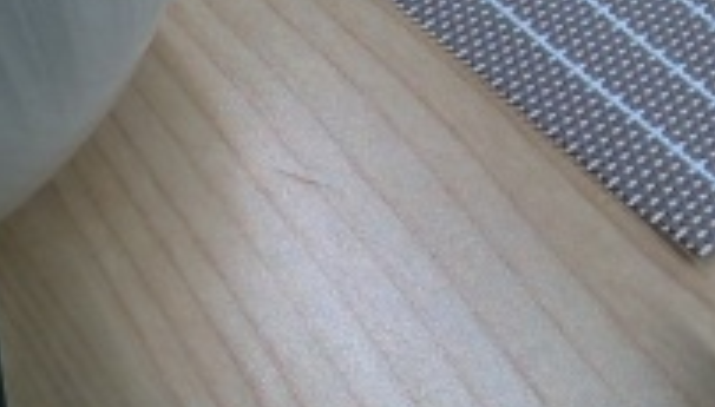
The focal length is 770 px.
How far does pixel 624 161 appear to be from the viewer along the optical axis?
0.119 m

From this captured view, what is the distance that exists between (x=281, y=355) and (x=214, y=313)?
11 mm

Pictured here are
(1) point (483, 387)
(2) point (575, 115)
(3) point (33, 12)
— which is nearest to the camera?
(3) point (33, 12)

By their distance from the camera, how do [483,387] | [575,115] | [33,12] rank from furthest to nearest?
1. [575,115]
2. [483,387]
3. [33,12]

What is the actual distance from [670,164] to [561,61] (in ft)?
0.079

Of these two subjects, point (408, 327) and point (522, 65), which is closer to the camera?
point (408, 327)

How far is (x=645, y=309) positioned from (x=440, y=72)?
4.9 cm

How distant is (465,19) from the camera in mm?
132

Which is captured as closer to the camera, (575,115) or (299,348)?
(299,348)

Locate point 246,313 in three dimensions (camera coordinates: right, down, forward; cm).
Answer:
(-1.6, 1.5, 10.6)

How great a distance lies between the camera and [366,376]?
0.334 feet

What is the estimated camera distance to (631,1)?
13.6cm

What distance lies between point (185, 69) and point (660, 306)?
0.081m

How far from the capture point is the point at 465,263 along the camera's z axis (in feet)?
0.362

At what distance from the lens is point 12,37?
0.064m

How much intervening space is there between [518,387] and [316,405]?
0.088ft

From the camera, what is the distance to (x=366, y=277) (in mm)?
109

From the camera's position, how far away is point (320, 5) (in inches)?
5.26

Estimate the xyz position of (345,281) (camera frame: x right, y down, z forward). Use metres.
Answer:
(-0.002, 0.011, 0.109)

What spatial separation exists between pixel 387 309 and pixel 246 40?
53mm

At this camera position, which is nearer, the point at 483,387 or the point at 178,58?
the point at 483,387

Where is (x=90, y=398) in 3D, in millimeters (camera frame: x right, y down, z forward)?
(-36, 26, 99)

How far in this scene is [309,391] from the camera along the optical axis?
0.100 meters
